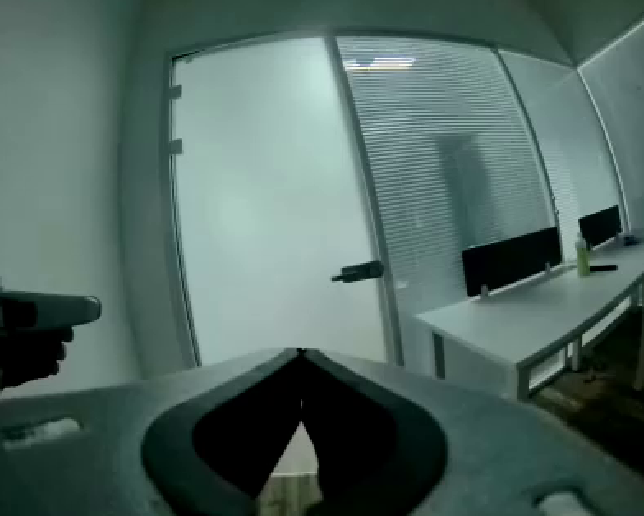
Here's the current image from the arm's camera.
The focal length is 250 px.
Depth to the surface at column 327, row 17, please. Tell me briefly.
1034 millimetres from the camera.
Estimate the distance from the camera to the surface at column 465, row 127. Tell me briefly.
Looks like 1170 millimetres.
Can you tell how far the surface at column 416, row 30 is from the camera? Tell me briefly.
The surface at column 416, row 30 sits about 1097 millimetres away.
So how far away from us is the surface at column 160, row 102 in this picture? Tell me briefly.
About 949 millimetres from the camera.
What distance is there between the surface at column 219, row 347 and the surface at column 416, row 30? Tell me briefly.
roughly 2070 millimetres
